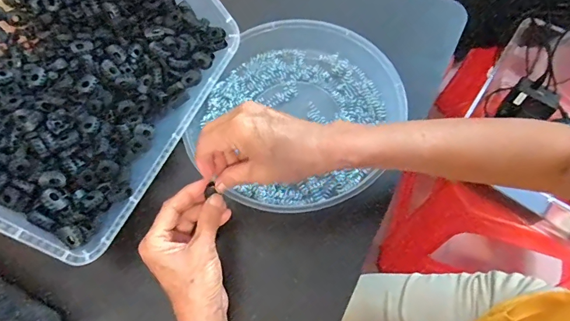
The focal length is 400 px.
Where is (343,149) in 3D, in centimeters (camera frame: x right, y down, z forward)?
(4.8, -1.0, 32.3)

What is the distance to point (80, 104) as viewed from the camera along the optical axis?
1.318 feet

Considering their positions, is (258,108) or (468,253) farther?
(468,253)

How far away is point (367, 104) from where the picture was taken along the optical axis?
0.449m

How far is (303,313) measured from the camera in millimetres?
388

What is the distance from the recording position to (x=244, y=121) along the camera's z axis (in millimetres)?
314

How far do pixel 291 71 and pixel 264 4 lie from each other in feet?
0.810

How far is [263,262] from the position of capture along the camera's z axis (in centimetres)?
39.9

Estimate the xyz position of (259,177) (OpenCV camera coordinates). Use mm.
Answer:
(-22, 14, 337)

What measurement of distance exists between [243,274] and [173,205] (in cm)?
9.8

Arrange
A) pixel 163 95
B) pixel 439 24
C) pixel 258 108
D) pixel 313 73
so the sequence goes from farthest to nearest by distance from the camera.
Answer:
pixel 439 24 > pixel 313 73 > pixel 163 95 > pixel 258 108

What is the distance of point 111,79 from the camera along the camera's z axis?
1.378ft

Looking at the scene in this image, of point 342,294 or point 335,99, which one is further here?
point 335,99

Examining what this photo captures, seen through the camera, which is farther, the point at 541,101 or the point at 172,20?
the point at 541,101

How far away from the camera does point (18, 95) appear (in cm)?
38.3

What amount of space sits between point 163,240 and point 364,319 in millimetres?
277

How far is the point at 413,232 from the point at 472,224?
270mm

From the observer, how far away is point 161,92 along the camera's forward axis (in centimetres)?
43.0

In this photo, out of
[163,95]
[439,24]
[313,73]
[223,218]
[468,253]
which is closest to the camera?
[223,218]

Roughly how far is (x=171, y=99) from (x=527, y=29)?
2.016ft

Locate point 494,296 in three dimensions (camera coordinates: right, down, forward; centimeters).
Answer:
(26.6, 17.2, 51.2)

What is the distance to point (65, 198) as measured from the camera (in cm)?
36.6

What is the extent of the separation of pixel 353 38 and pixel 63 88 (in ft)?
1.046
